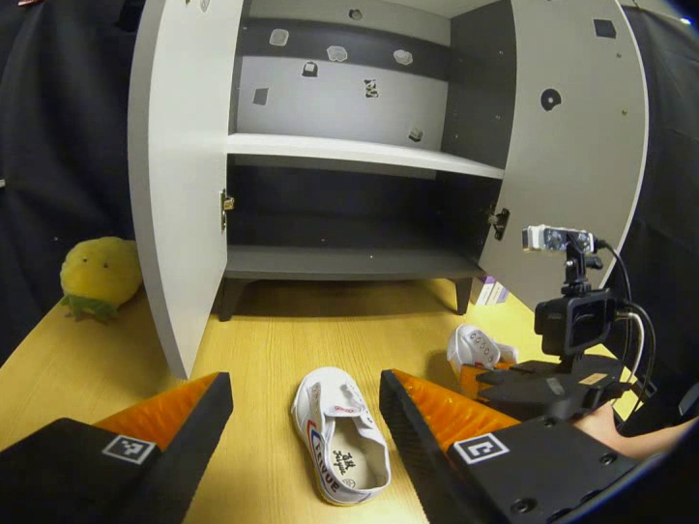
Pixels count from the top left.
The 3D distance between the spot at pixel (456, 313) and the spot at pixel (115, 188) comes to 905 millimetres.
From the lens, the spot at pixel (115, 188) is about 625 millimetres away.
In camera coordinates, the spot at pixel (131, 109) has a depth of 126 millimetres.
The depth of the spot at pixel (456, 313) is 609 millimetres.
Relative to the camera, the spot at pixel (459, 417) sits at a depth of 109 millimetres.
